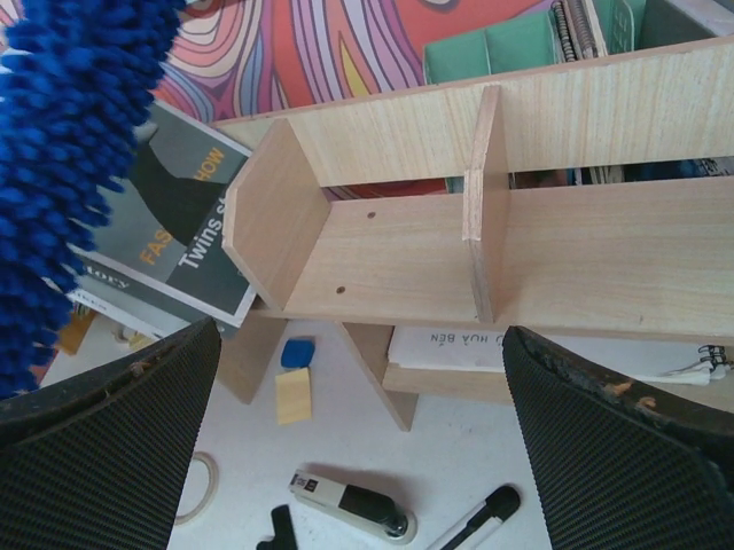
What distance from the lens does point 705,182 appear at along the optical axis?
34.4 cm

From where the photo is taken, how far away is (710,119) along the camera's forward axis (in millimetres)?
304

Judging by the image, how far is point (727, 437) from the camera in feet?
0.199

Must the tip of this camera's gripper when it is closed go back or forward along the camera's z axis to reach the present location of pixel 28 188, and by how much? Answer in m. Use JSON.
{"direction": "forward", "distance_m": 0.088}

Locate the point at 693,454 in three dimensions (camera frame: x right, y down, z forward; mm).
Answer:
(47, 25, 64)

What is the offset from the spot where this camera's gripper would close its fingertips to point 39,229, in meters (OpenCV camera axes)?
(-0.175, -0.045, 0.095)

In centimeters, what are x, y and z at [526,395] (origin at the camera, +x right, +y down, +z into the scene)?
(4.6, 3.3, 13.0)

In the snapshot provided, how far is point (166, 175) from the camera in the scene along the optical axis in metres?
0.398

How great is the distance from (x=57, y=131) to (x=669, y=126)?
1.274ft

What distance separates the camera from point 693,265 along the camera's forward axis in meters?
0.305

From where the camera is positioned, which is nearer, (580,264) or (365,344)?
(580,264)

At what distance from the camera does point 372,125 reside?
388 mm

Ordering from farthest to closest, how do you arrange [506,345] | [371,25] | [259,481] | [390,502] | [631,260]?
[371,25], [259,481], [390,502], [631,260], [506,345]

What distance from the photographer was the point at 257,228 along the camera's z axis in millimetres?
373

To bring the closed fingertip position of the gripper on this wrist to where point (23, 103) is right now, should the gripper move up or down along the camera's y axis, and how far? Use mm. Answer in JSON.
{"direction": "up", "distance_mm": 111}

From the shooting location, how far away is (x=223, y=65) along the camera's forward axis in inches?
26.71

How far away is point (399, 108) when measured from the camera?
36.6cm

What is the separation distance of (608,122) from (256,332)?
1.725 ft

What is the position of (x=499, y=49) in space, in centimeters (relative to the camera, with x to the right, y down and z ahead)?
(18.2, -31.3, 61.2)

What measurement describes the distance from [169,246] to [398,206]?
214 mm

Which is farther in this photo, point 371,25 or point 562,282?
point 371,25

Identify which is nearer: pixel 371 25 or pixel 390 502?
pixel 390 502

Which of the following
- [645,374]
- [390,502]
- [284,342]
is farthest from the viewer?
[284,342]

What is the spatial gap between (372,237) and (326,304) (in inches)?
3.23

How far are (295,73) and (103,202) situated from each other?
19.17 inches

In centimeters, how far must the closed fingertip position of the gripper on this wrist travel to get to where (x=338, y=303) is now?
24.4

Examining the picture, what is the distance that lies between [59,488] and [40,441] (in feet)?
0.034
